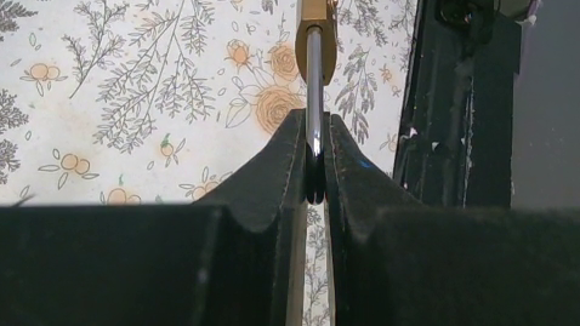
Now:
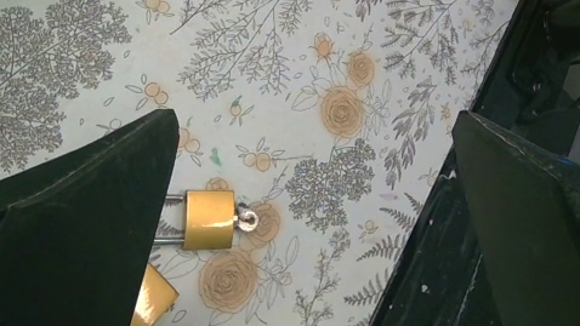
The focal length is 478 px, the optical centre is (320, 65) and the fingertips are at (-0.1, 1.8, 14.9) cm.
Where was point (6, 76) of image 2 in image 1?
out of view
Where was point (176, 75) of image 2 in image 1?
[91, 138]
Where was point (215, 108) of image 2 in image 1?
[144, 156]
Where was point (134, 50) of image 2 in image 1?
[35, 128]
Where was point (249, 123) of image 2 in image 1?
[186, 157]
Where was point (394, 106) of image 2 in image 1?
[332, 86]
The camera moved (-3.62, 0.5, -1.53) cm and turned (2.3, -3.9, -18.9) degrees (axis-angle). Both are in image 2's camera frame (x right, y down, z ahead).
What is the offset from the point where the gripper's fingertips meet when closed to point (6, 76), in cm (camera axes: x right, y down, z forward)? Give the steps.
Same point in image 1: out of view, so can't triangulate
Depth ≈ 27.4 cm
Right of the camera ≈ -18.3 cm
Down from the camera ≈ 0.7 cm
From the fingertips = (right, down, depth) − fingertips = (-18.3, 0.7, 27.4) − (-0.1, 1.8, 14.9) = (-18.2, -1.1, 12.5) cm
Between the fingers? no
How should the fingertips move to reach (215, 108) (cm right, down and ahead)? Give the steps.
Same point in image 1: (144, 156)
Lens distortion: small
With the camera's turn undone = (144, 156) rotated by (-2.3, 3.9, 18.9) degrees = (156, 117)
Parallax in x = 156 − 215 = -59 px
Pixels from centre = 156 − 320 = -164 px
Depth = (focal length × move right − pixels from centre × move ahead) / parallax = (478 × (-3.62) − (-164) × (-1.53)) / (-59) = (-1730.36 − 250.92) / (-59) = -1981.28 / (-59) = 33.6 cm
Right of the camera = (x − centre x) × depth / focal length = (215 − 320) × 33.6 / 478 = -7.4 cm
Down from the camera = (y − centre y) × depth / focal length = (108 − 65) × 33.6 / 478 = 3.0 cm
From the fingertips = (right, down, depth) − fingertips = (-7.4, 3.0, 33.6) − (-0.1, 1.8, 14.9) = (-7.3, 1.2, 18.7) cm
Between the fingers? no
